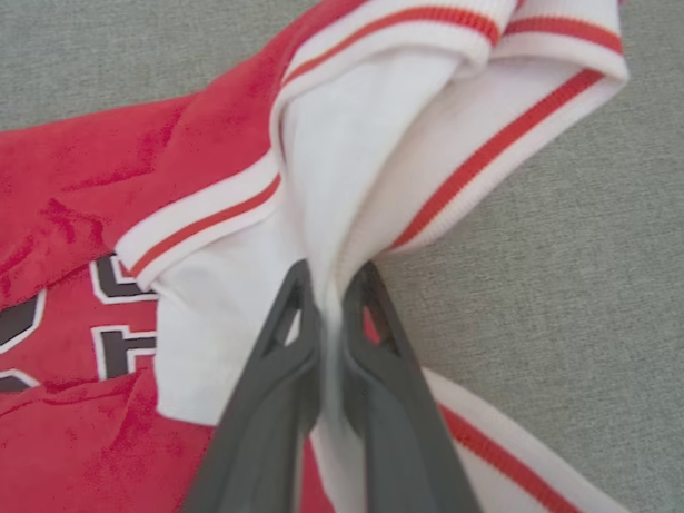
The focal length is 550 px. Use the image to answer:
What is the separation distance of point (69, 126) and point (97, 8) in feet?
0.20

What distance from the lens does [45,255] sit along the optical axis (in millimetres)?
185

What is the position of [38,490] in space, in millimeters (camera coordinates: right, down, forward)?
(-91, 70, 162)

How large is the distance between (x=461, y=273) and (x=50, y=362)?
144mm

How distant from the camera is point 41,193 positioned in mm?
194

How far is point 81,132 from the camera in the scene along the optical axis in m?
0.20

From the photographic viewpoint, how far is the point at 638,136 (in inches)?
8.77

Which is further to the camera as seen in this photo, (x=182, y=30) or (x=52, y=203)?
(x=182, y=30)

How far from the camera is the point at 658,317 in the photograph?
0.20 m

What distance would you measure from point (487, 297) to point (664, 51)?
0.480 feet

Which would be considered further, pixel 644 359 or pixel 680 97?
pixel 680 97

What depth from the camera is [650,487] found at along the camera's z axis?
18.6cm

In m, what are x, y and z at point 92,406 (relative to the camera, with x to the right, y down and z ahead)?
(-0.079, 0.047, 0.172)

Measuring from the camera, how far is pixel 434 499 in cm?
6.0

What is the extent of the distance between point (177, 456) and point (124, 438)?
0.02 meters

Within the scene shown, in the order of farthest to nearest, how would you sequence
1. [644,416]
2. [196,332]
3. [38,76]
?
1. [38,76]
2. [644,416]
3. [196,332]

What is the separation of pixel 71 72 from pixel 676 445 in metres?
0.27

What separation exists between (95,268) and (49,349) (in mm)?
30

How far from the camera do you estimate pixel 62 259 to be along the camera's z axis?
0.607 ft

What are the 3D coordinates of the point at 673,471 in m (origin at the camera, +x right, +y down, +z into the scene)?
(0.117, 0.075, 0.187)

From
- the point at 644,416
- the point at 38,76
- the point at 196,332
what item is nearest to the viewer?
the point at 196,332

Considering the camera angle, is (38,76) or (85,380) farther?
(38,76)

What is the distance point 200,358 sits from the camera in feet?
0.53
